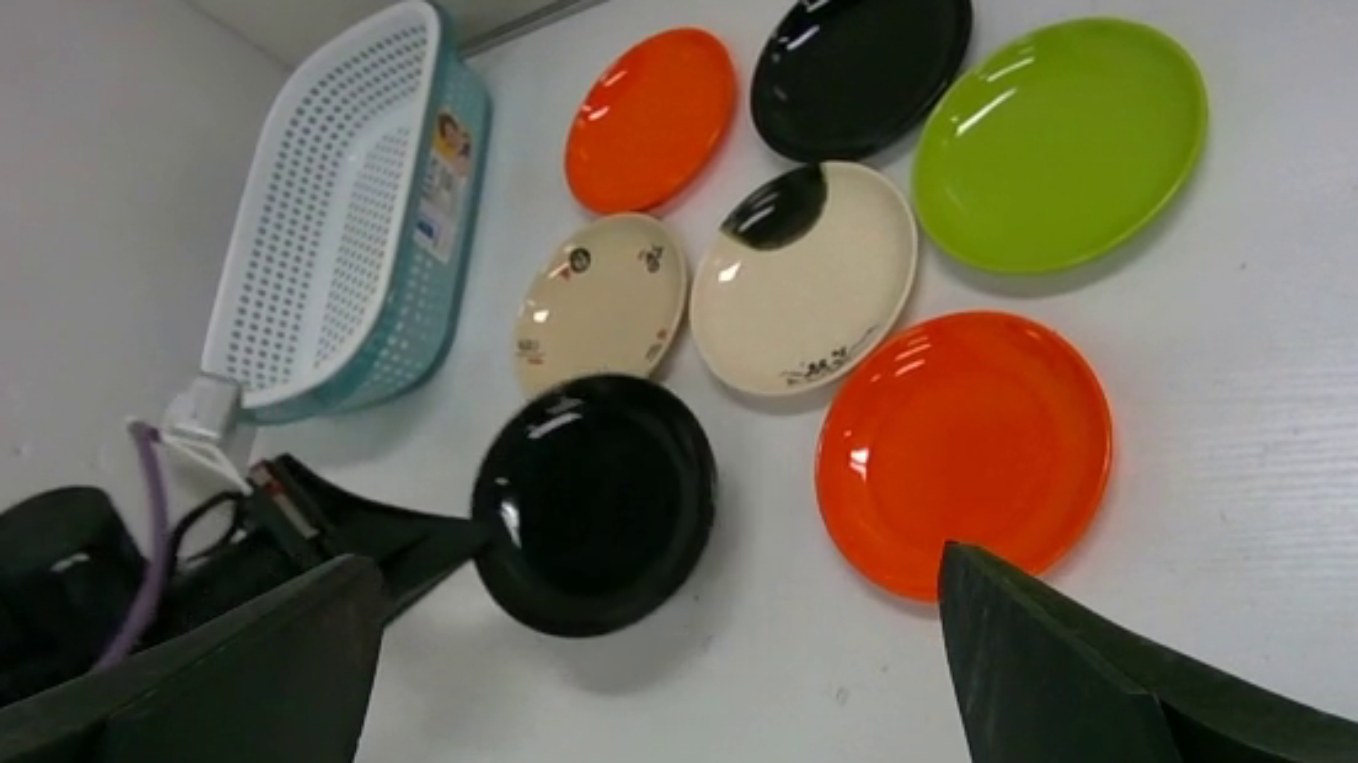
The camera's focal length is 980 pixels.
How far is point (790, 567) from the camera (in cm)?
52.4
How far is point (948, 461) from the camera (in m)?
0.483
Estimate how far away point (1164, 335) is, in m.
0.447
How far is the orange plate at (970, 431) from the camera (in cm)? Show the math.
Actual size ≈ 14.7 cm
Edges: (818, 491), (1107, 412)
Size in the image = sqrt((1107 - 818)^2 + (491 - 412)^2) = 300 px
Distance = focal length * actual size / size in the image = 980 * 14.7 / 300 = 48.0 cm
